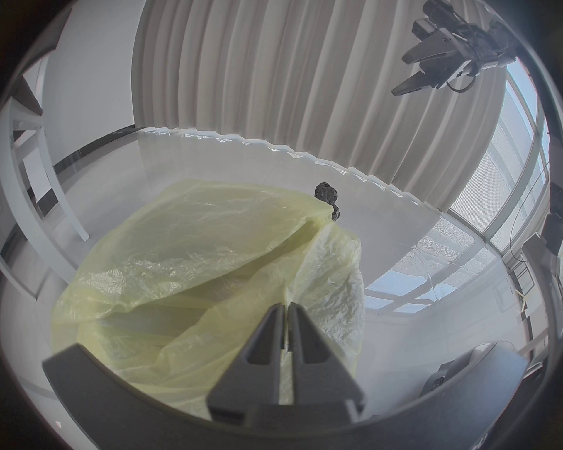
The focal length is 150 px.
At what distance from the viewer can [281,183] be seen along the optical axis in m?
0.713

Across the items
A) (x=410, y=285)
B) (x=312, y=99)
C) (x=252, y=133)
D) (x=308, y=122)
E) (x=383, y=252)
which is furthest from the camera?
(x=252, y=133)

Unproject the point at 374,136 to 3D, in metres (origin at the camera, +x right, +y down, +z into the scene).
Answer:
(0.650, -0.634, 0.879)

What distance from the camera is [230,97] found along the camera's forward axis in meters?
0.897

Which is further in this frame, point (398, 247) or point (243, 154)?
point (243, 154)

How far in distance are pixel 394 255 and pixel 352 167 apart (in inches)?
32.79

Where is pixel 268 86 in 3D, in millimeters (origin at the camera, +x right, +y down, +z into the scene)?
(-102, -1002, 850)

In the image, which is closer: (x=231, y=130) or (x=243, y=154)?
(x=243, y=154)

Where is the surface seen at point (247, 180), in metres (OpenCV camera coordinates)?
(-0.160, -0.207, 0.675)

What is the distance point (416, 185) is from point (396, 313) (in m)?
1.158

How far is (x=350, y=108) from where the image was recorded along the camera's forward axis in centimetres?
83.2

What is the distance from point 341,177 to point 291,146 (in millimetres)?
445

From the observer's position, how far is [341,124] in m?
0.914

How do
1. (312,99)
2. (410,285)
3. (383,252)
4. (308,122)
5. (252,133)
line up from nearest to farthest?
(410,285), (383,252), (312,99), (308,122), (252,133)

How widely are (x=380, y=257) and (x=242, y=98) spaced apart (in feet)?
4.344

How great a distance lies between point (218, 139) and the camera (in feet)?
3.467

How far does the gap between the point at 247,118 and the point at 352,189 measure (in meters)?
0.911

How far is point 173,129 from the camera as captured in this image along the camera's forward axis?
43.60 inches

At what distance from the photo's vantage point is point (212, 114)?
102.7 cm

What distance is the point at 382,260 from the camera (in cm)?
49.1

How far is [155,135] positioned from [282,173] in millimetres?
1299

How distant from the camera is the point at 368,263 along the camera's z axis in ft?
1.536

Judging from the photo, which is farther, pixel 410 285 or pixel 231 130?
pixel 231 130
